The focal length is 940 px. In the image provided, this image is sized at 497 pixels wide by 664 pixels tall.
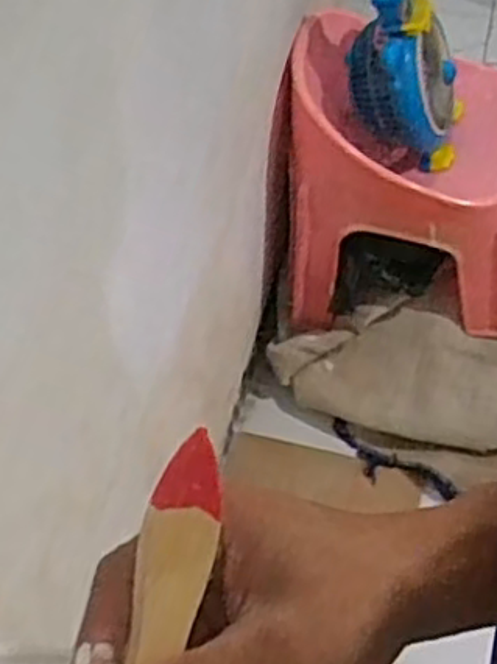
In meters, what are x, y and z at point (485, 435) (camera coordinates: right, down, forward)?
(0.379, 0.164, 1.494)

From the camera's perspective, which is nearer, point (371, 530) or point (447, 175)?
point (371, 530)

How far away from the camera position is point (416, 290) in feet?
4.755

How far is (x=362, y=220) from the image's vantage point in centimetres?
134.9

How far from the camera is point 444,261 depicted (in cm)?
141.1

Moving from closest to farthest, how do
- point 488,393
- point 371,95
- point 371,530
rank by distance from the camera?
point 371,530, point 371,95, point 488,393

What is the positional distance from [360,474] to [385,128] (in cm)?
54.9

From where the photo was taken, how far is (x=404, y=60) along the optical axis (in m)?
1.300

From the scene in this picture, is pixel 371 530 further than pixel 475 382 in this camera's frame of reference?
No

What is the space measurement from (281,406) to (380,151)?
1.477ft

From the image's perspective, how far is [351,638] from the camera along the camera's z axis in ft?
1.032

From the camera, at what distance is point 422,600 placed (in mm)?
337

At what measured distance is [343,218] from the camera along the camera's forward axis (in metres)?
1.346

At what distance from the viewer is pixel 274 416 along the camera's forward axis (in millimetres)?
1562

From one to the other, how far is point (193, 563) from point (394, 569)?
0.071 meters

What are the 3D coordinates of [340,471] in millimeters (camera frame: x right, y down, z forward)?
(151, 225, 1531)

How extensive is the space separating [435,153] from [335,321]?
0.308 m

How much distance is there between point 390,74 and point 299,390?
20.67 inches

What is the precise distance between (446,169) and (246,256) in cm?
32.9

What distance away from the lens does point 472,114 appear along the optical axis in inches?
54.54

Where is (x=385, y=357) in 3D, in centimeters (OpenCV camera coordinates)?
(22.1, 4.0, 149.7)

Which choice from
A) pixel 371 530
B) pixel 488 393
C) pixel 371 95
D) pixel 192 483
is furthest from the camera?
pixel 488 393

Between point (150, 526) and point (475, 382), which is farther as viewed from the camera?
point (475, 382)
